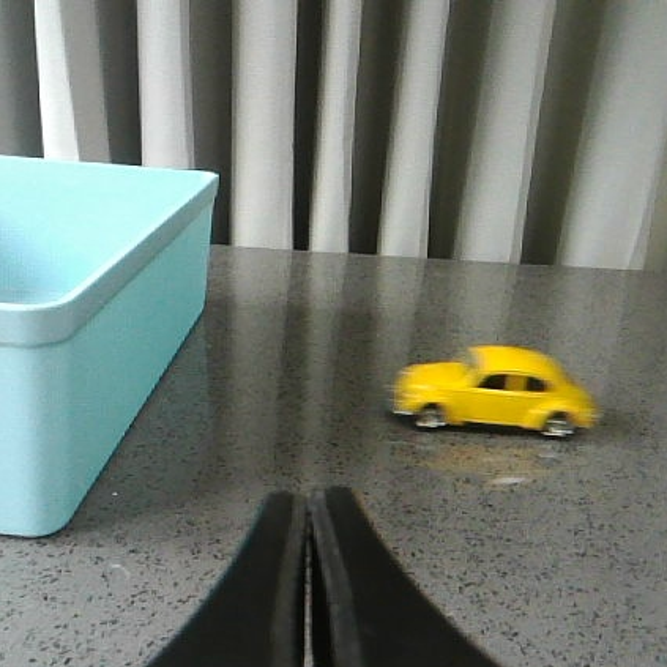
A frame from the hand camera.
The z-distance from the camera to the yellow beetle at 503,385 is four hundred twenty-five millimetres.
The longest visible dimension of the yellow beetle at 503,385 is one hundred six millimetres.
